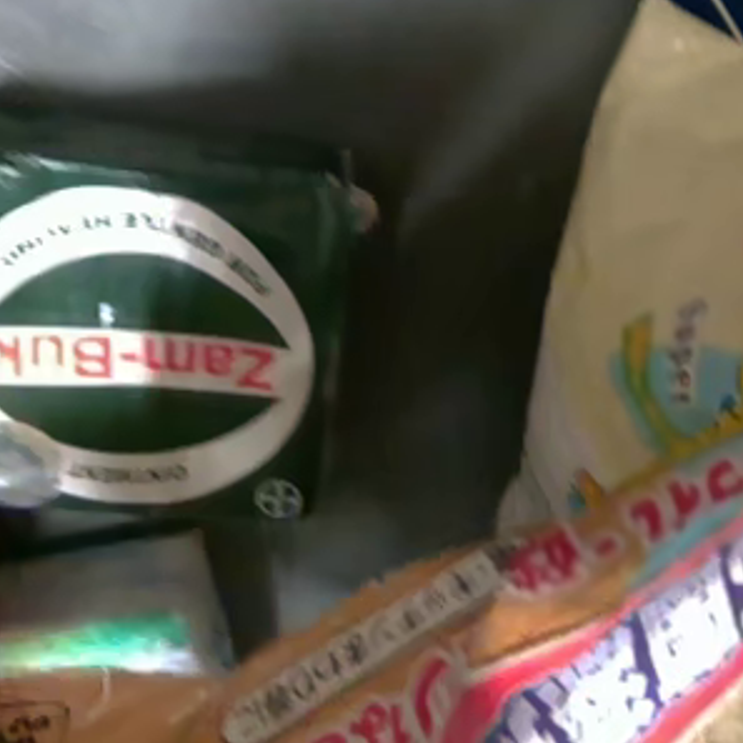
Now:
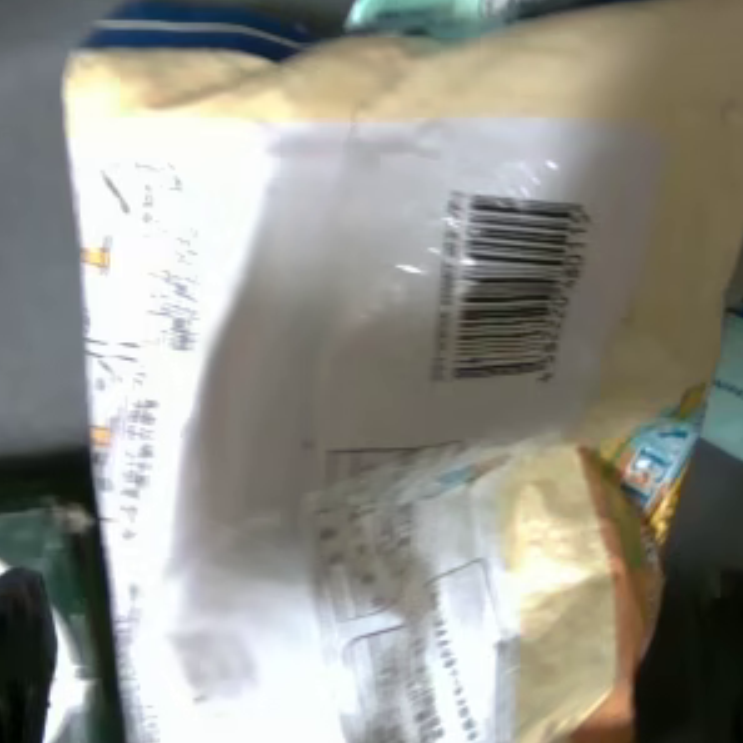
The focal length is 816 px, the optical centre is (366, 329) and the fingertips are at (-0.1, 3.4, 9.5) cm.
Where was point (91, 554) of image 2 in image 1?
[370, 257]
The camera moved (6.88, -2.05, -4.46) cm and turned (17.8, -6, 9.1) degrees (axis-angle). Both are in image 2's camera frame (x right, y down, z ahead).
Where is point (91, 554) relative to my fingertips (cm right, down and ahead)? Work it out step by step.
Same point in image 1: (370, 257)
Lens distortion: small
With the camera's turn undone = (370, 257) rotated by (-17.8, 6, -9.1) degrees = (466, 506)
Disparity in x = 466 − 91 = 375 px
Pixels from centre = 466 − 366 = 100 px
Depth = (focal length × move right − pixels from centre × move ahead) / disparity = (816 × 6.88 − 100 × (-4.46)) / 375 = (5614.08 − (-446)) / 375 = 6060.08 / 375 = 16.2 cm
Right of the camera = (x − centre x) × depth / focal length = (91 − 366) × 16.2 / 816 = -5.5 cm
Down from the camera = (y − centre y) × depth / focal length = (554 − 329) × 16.2 / 816 = 4.5 cm
Offset = (right, down, depth) − fingertips = (-5.5, 4.5, 16.2) − (-0.1, 3.4, 9.5) = (-5.4, 1.1, 6.7) cm
Is that point where the fingertips would close? no
